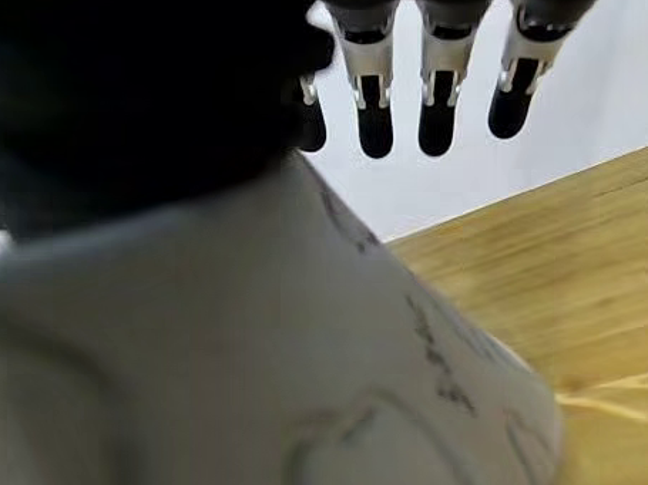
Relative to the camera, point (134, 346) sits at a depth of 2.1in.
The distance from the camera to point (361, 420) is 2.6in.
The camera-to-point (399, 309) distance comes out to 3.3in.
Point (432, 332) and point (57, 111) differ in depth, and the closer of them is point (57, 111).
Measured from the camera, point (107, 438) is 1.9in away.
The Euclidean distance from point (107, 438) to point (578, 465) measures 4.0in.
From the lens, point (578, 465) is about 3.9in away.
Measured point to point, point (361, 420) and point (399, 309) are 0.9in apart.
